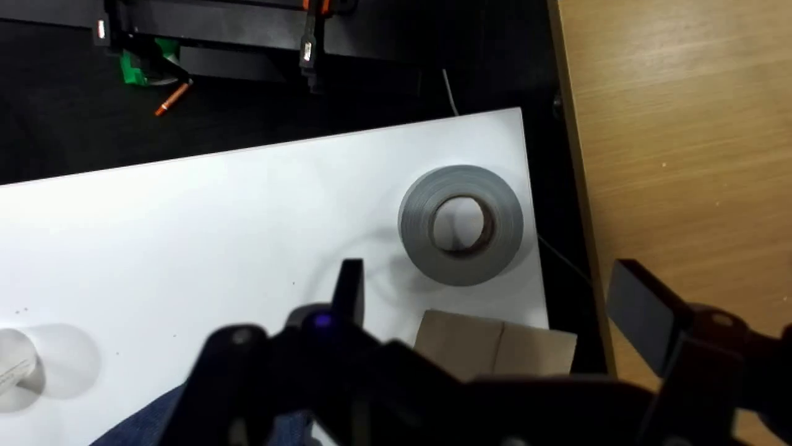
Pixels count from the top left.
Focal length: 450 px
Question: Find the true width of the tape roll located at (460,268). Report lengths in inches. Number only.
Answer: 6.1

